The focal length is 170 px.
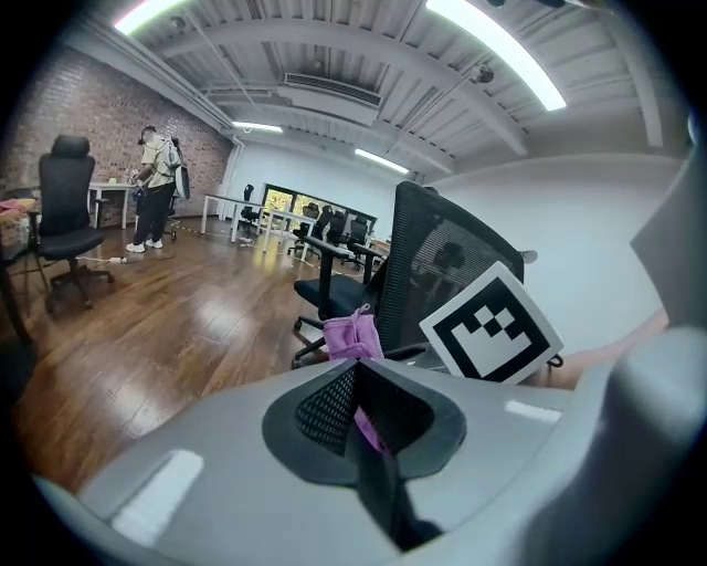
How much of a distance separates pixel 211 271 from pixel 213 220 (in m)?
3.663

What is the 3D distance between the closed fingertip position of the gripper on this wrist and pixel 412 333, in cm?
17.4

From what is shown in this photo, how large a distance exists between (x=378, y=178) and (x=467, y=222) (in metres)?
4.820

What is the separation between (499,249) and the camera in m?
0.356

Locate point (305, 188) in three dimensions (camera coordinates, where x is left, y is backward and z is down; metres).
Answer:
(1.350, -4.258, -2.510)

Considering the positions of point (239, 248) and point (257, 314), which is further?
point (239, 248)

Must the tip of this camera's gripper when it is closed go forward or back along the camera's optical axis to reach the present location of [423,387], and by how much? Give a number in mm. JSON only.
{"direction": "back", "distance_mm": 42}

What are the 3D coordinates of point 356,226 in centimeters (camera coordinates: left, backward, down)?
(-5.8, -372.1, -119.0)

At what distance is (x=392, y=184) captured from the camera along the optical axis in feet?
14.376

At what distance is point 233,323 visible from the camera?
3.331ft

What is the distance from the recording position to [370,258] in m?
1.238

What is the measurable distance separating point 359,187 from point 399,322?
489.5 centimetres

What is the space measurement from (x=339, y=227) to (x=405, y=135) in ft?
8.902

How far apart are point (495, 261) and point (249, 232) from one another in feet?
15.039

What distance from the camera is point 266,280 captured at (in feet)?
5.915

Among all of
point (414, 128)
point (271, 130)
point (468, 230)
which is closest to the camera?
point (468, 230)

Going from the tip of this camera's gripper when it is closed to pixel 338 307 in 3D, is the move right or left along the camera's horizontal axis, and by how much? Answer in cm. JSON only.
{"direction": "left", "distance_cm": 8.4}

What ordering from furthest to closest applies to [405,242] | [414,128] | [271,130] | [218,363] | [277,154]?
1. [277,154]
2. [271,130]
3. [414,128]
4. [218,363]
5. [405,242]

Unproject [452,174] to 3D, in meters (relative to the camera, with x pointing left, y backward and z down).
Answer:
(-2.055, -2.855, -2.168)

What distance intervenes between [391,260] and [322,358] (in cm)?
100.1

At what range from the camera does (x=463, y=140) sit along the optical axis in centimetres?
209.4

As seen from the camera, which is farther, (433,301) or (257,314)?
(257,314)

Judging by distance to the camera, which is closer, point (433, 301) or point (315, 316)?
point (433, 301)

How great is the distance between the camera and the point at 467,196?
251.3 cm

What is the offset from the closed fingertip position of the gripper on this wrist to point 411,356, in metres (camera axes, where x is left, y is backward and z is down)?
(-0.060, -0.069, 0.039)

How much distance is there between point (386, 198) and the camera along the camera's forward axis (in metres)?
4.543

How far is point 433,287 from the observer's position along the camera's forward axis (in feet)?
0.898
